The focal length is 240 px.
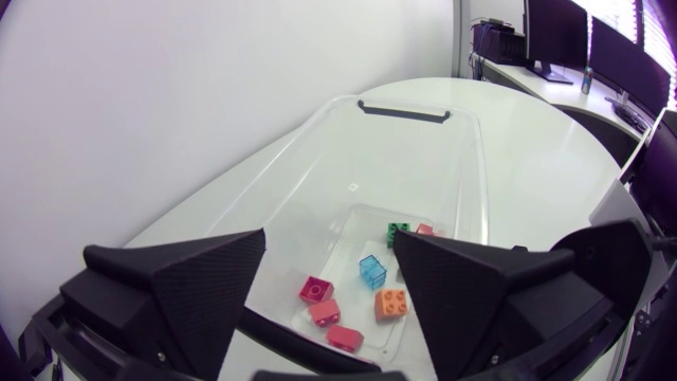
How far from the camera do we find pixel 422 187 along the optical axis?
34.1cm

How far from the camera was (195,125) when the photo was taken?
0.447 meters

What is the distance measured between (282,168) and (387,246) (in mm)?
190

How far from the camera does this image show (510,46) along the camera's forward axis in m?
0.898

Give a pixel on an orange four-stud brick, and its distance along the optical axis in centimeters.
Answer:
(394, 303), 23.4 centimeters

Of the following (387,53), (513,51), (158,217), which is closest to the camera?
(158,217)

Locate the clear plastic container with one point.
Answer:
(424, 138)

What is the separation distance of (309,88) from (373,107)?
0.377m

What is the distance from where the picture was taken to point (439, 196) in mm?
332

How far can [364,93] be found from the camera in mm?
771

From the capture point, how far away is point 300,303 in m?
0.273

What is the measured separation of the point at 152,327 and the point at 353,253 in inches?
12.33

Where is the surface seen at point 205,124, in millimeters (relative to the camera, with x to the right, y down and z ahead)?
(-266, -104, 464)

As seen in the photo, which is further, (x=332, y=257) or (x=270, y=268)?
(x=332, y=257)

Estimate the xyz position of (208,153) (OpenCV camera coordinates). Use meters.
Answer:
(-0.271, -0.042, 0.495)

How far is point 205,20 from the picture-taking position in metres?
0.362

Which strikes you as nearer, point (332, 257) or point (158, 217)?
point (332, 257)

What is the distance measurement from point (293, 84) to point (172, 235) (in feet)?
1.506

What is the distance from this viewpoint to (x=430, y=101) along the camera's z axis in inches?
26.45
